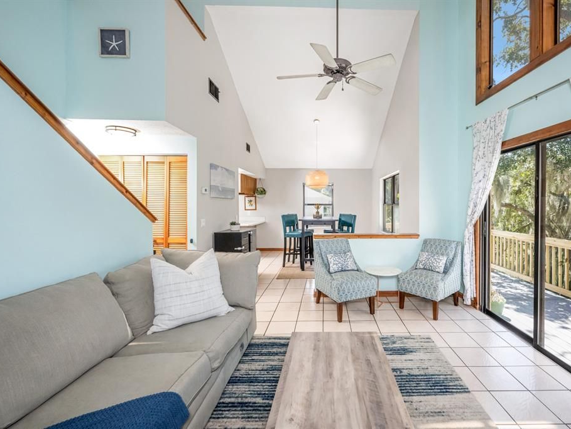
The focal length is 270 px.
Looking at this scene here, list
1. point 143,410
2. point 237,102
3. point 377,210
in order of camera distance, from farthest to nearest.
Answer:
point 377,210, point 237,102, point 143,410

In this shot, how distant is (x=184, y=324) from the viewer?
1.94 meters

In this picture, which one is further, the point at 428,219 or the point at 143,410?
the point at 428,219

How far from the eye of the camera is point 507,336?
8.66ft

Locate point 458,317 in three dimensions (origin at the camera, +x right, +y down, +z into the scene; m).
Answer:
(2.09, 1.23, 3.11)

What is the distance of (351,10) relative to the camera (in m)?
3.72

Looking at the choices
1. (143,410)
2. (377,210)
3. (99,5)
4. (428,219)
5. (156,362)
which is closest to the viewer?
(143,410)

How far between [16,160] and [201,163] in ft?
7.24

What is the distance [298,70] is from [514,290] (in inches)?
175

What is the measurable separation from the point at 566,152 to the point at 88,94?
4.53 meters

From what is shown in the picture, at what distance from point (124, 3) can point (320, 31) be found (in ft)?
8.49

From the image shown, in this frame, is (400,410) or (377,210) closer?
(400,410)

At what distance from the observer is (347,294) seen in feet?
10.0

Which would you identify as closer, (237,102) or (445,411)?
(445,411)

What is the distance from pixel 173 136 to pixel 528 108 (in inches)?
155

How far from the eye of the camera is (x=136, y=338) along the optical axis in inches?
71.6

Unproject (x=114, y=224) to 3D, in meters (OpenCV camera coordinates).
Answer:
(-1.40, 0.08, 2.24)

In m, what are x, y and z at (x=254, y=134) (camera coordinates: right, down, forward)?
(-0.74, -1.93, 6.40)

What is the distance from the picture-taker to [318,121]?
5741 mm

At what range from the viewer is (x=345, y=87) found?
15.9 feet

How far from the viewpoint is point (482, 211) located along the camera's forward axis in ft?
10.4

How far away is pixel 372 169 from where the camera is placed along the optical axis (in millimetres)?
7561

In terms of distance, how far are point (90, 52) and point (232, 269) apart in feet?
8.86
